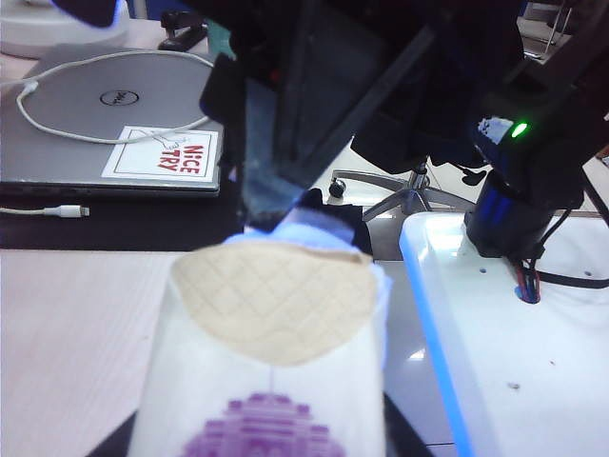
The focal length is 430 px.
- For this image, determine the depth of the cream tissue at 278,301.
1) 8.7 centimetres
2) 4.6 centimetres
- 1
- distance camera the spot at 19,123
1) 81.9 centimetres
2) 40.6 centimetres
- 2
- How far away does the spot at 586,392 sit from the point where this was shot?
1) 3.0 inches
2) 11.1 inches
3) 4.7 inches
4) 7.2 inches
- 2
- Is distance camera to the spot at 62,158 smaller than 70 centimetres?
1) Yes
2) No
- 1
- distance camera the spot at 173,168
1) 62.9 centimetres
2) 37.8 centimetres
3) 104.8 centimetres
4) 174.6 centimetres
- 2
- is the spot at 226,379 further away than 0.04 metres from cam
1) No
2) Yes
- 2
